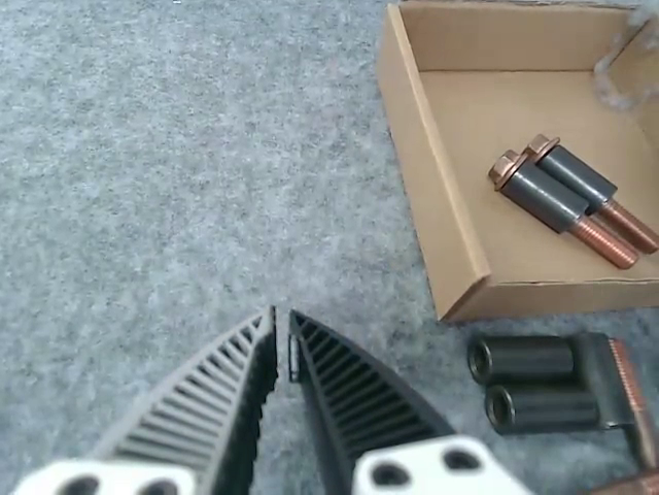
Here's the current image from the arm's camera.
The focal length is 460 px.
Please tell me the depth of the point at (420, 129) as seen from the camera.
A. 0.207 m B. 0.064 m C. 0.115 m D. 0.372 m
A.
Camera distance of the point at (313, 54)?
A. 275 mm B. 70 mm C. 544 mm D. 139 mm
A.
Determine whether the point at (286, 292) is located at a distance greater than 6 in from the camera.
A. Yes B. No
A.
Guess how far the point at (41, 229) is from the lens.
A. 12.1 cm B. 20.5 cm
B.
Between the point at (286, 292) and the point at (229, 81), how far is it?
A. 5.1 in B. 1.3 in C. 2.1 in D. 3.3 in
A.
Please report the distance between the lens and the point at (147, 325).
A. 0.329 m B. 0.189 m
B.
